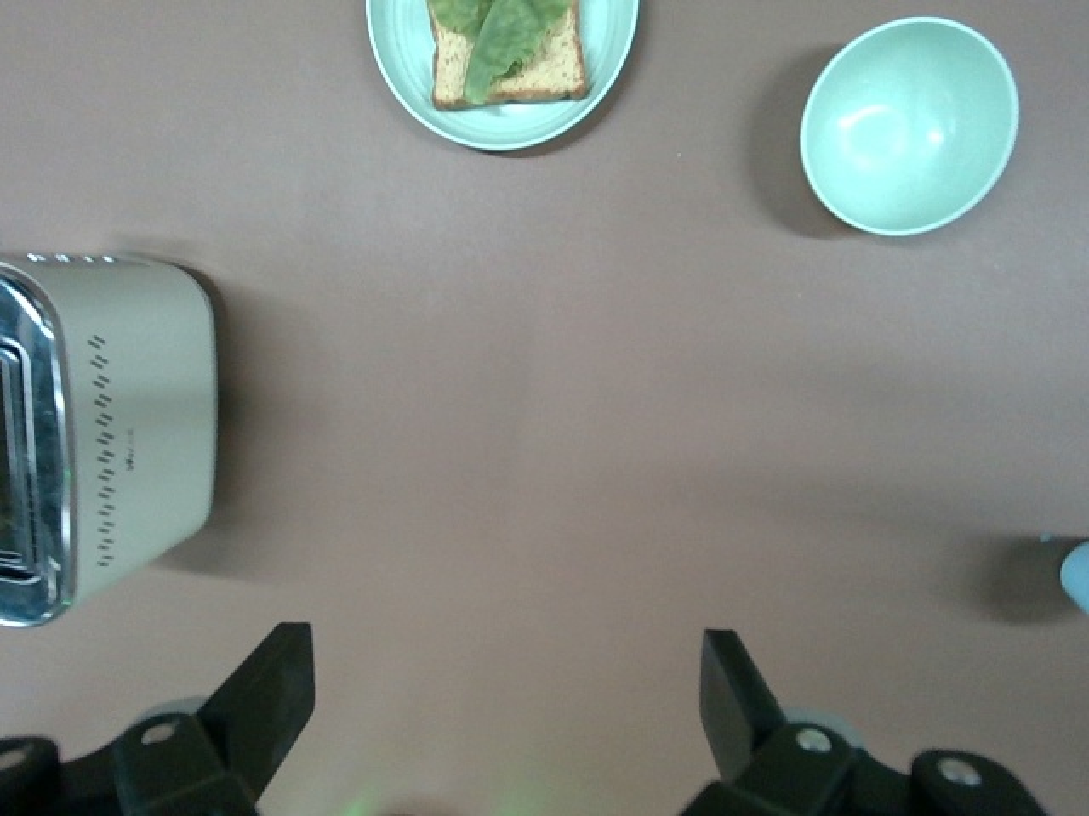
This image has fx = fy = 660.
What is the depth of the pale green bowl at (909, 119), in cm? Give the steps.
Physical size ≈ 13.4 cm
Edges: (839, 54), (981, 196)
Size in the image = sqrt((981 - 839)^2 + (196 - 54)^2) = 201 px
Distance from the camera = focal length * physical size / size in the image = 660 * 13.4 / 201 = 44.0 cm
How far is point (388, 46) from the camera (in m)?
0.488
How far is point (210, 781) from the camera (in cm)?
8.8
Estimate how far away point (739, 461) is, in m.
0.547
